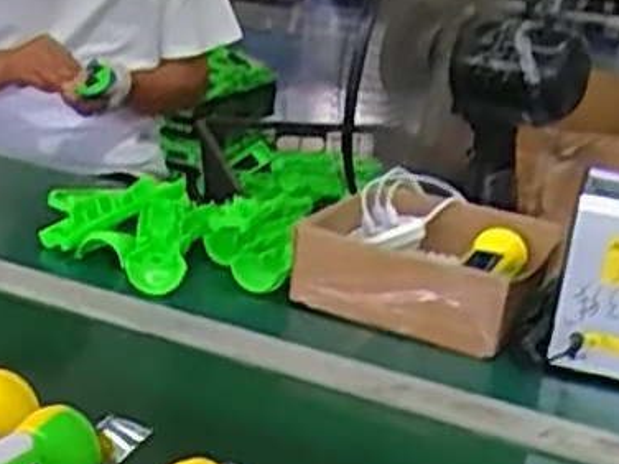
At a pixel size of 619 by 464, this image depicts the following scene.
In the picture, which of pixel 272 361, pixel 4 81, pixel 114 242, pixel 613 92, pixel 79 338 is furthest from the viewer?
pixel 613 92

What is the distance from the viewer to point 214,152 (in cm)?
208.1

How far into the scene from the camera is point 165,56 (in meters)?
1.85

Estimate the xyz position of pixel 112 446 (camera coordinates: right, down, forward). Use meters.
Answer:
(-0.118, 0.129, 0.667)

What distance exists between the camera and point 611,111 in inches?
86.54

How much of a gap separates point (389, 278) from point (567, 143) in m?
0.77

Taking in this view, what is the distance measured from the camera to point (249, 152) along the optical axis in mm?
2073

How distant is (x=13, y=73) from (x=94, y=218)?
2.493ft

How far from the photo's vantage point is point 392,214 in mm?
1068

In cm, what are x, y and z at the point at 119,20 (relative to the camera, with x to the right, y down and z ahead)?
(-31.2, -34.6, 184.6)

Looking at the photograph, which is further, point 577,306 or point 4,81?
point 4,81

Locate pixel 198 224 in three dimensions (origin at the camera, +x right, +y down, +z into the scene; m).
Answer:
(-0.107, -0.007, 1.078)

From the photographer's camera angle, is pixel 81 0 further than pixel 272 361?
Yes

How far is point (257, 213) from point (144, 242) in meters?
0.14

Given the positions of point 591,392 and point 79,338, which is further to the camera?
point 79,338

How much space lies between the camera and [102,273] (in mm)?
1037

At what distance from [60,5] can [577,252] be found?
1.21 m

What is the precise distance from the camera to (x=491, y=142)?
1.30m

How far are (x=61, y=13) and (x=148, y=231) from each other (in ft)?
3.07

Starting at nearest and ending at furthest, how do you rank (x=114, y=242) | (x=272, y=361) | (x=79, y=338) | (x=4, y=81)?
(x=272, y=361)
(x=114, y=242)
(x=79, y=338)
(x=4, y=81)

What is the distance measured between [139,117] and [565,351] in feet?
3.60

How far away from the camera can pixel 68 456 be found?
0.63m

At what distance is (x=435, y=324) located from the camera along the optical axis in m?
0.94
